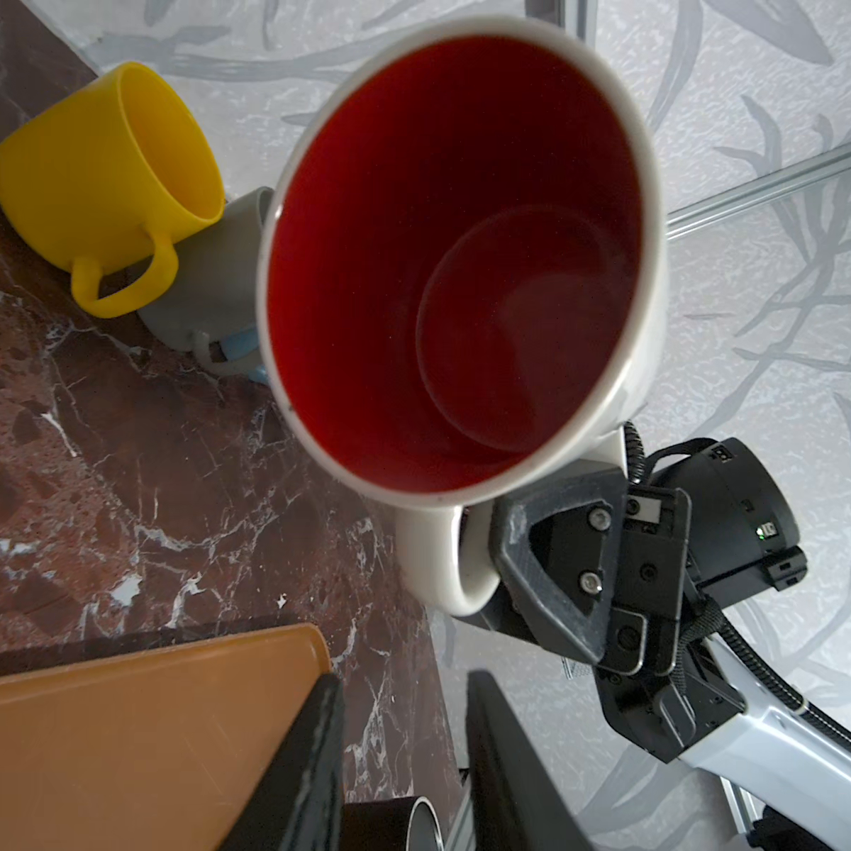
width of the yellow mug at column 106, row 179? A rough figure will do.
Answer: about 12cm
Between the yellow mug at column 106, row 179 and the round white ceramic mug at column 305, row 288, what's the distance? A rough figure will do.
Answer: about 21cm
